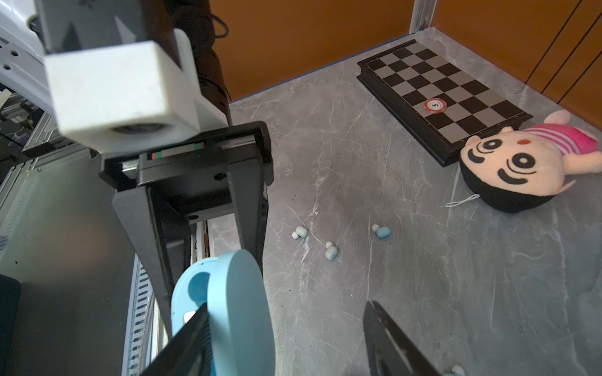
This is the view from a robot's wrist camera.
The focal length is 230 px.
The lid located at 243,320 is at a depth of 3.7 in.
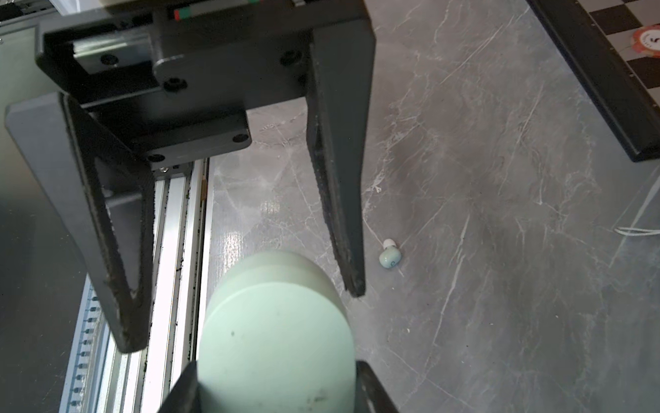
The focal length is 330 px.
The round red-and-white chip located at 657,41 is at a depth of 14.9 in.
